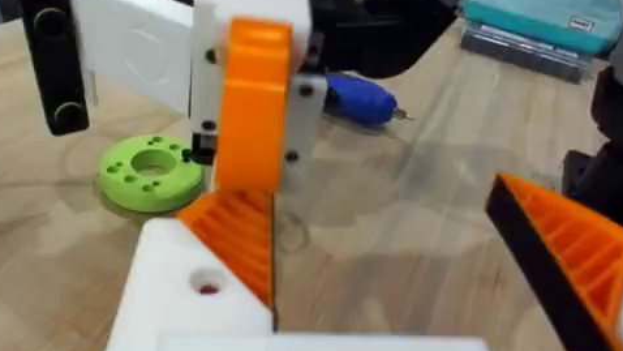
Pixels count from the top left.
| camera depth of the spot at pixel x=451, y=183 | 49 centimetres |
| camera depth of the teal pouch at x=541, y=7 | 77 centimetres |
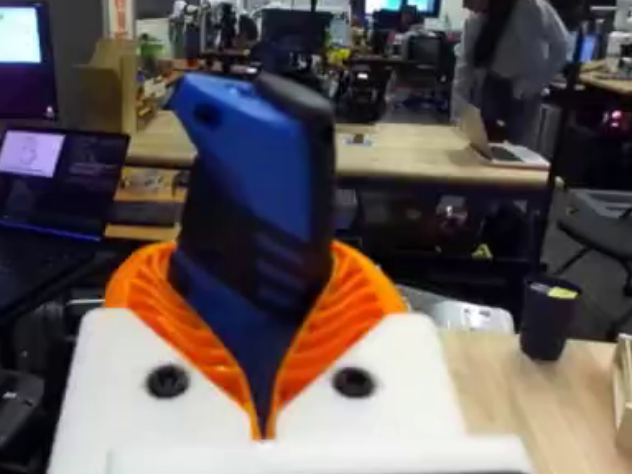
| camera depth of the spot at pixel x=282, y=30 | 444 centimetres |
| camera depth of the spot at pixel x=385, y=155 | 233 centimetres |
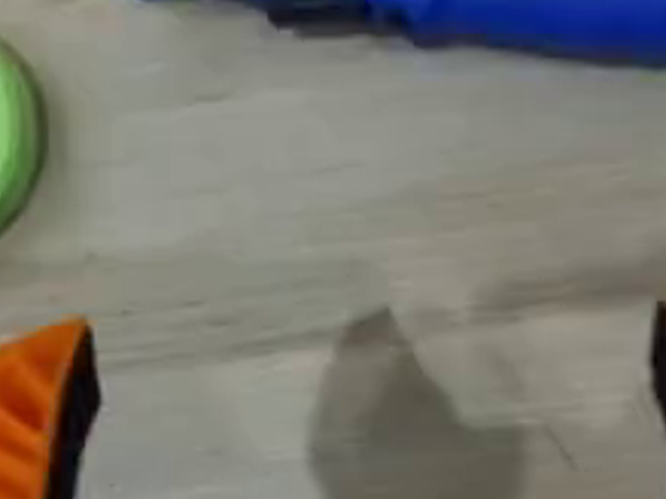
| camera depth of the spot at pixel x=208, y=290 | 38 centimetres |
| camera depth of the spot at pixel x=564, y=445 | 35 centimetres |
